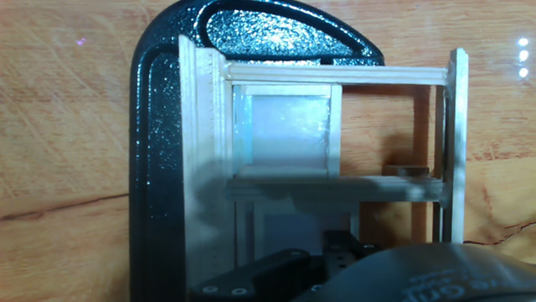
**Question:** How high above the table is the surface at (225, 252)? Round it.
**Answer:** 1 inch

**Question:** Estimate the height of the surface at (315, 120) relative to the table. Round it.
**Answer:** 1 inch

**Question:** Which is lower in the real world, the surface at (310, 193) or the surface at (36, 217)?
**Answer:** the surface at (36, 217)

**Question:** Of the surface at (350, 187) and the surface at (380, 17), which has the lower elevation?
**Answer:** the surface at (380, 17)

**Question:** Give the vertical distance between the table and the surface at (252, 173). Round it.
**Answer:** 1 inch

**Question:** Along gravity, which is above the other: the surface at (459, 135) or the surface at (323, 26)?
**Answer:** the surface at (459, 135)

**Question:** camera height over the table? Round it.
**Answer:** 9 inches

